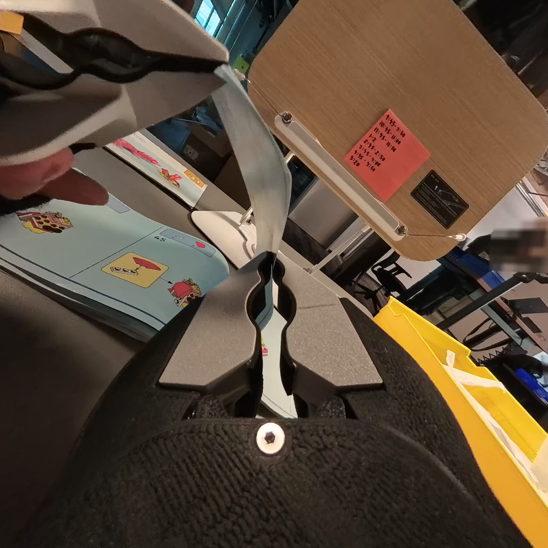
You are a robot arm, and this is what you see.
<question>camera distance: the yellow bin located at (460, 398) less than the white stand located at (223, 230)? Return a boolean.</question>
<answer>true</answer>
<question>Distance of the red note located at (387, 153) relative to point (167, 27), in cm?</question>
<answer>29.1</answer>
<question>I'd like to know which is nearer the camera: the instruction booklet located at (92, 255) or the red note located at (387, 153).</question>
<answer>instruction booklet</answer>
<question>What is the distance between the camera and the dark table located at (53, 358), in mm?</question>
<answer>118</answer>
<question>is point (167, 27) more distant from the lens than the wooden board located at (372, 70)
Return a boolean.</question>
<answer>false</answer>
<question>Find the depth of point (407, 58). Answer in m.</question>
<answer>0.277</answer>
